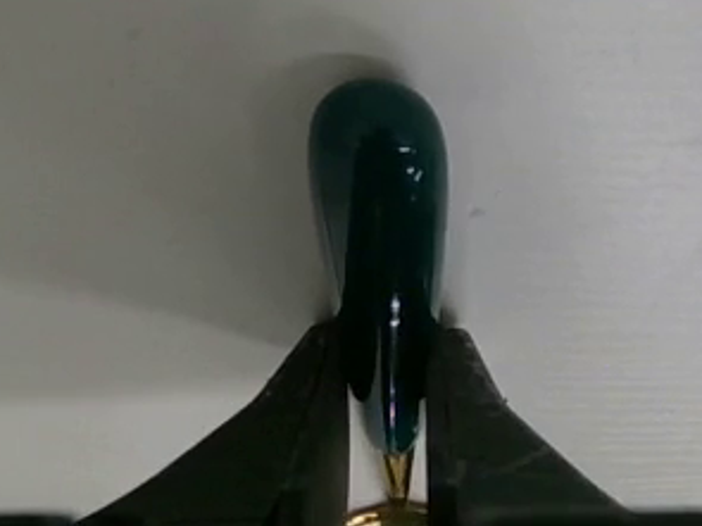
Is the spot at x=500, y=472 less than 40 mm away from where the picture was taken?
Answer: no
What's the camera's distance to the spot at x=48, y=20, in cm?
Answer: The camera is 9.4 cm from the spot at x=48, y=20.
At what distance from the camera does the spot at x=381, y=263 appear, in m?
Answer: The camera is 0.117 m from the spot at x=381, y=263.
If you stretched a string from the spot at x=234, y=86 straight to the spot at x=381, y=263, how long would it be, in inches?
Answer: roughly 1.2 in
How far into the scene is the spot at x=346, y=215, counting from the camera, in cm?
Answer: Maybe 11.3 cm.
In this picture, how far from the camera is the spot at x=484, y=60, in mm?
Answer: Maybe 99 mm.
